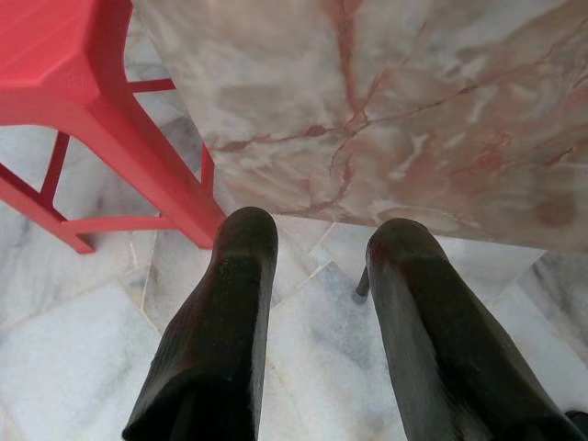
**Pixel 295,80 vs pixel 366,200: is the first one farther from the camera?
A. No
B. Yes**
A

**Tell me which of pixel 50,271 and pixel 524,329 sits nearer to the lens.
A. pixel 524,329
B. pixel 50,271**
A

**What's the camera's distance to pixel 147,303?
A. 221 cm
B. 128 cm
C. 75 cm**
C

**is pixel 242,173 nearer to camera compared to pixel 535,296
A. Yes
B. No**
A

